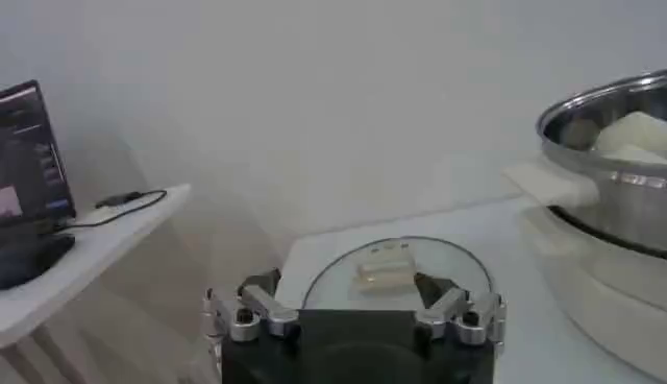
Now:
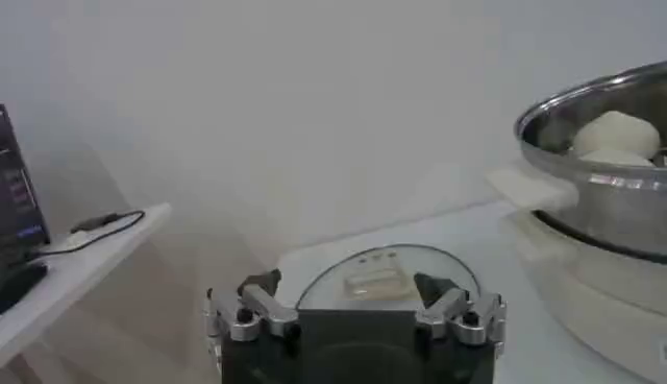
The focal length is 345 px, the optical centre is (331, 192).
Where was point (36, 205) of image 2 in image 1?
[65, 179]
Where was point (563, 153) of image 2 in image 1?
[585, 151]
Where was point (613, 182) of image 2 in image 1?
[634, 180]
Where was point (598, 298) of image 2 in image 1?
[611, 296]
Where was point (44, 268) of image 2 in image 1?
[71, 239]
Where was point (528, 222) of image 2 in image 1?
[545, 218]
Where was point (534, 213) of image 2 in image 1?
[551, 209]
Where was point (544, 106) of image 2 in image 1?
[567, 105]
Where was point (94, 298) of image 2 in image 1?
[112, 274]
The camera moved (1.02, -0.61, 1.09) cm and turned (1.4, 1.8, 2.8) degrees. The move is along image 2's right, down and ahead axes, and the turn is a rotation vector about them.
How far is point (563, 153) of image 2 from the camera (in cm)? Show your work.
Same point in image 1: (585, 151)
Lens distortion: small
Without the rotation = (585, 151) rotated by (-1.4, -1.8, -2.8) degrees = (566, 149)
Parallax in y = 149 − 153 = -4 px, too small to triangulate
Estimated depth ≈ 40.7 cm
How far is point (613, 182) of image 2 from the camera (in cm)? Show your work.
Same point in image 1: (634, 180)
Lens distortion: small
Without the rotation = (634, 180) rotated by (-1.4, -1.8, -2.8) degrees = (614, 175)
Parallax in y = 175 − 182 = -7 px, too small to triangulate
Estimated depth ≈ 24.3 cm
